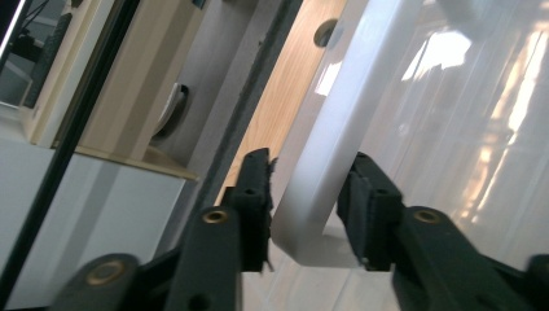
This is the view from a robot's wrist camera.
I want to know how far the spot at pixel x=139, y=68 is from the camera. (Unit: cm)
The distance from the camera to the spot at pixel x=139, y=68 is 121.7 centimetres.
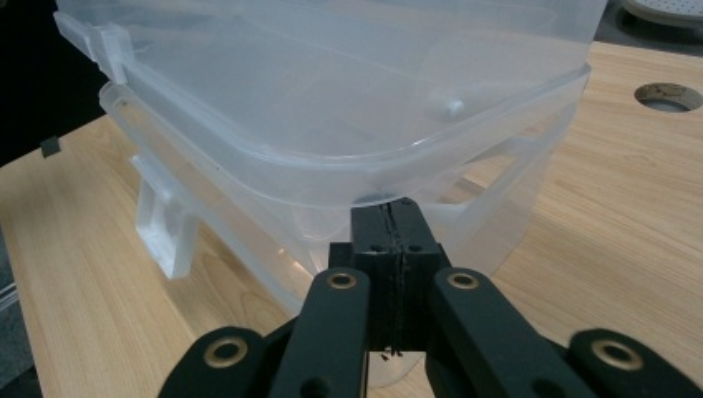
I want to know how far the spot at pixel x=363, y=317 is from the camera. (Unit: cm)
The distance from the camera to the spot at pixel x=363, y=317 is 6.3 centimetres.
